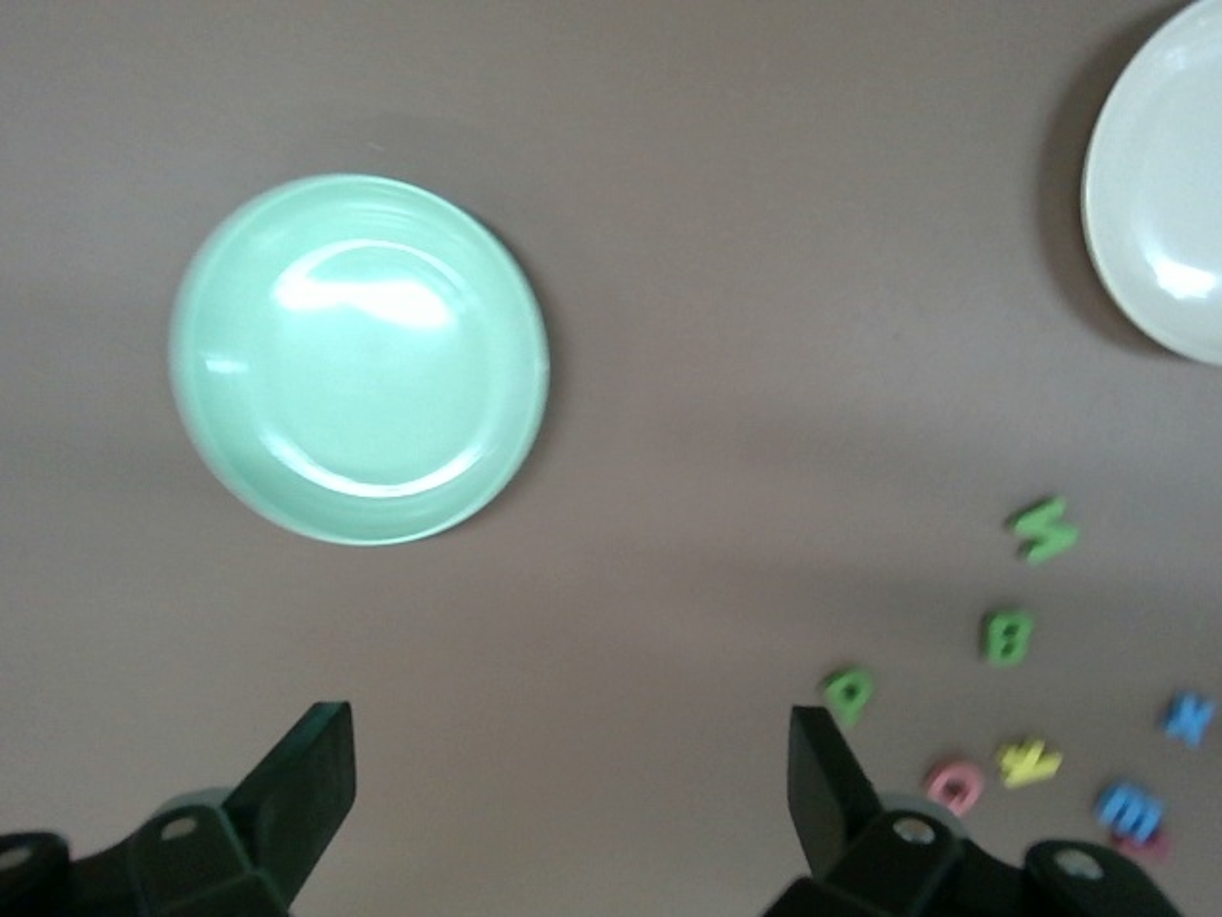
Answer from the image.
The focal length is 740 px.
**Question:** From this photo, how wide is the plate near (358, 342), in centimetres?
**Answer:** 20.3cm

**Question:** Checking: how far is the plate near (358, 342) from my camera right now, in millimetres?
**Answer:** 418mm

